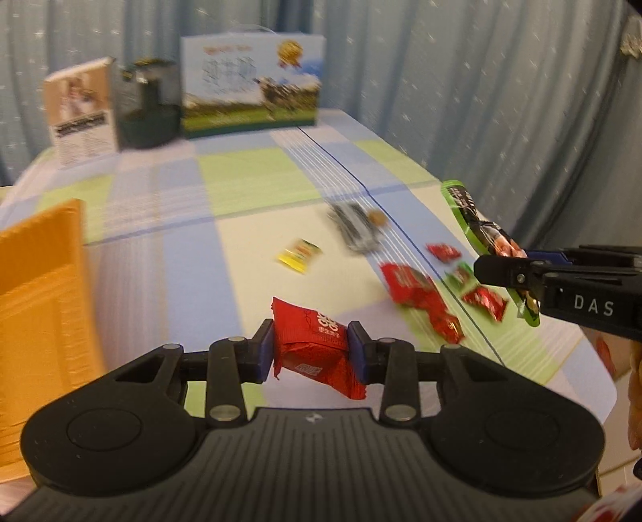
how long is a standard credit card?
A standard credit card is about 85.6 mm long.

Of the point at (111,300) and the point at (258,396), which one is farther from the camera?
the point at (111,300)

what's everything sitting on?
a table with a checked tablecloth

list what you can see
wrapped snacks, orange tray, boxes, dark green jug, grippers, curtain

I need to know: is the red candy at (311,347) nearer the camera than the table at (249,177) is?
yes

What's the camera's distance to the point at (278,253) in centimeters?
about 32.1 cm

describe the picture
A black gripper holds a red wrapped snack over a table with scattered sweets and an orange tray, while another gripper at the right holds a green packet.

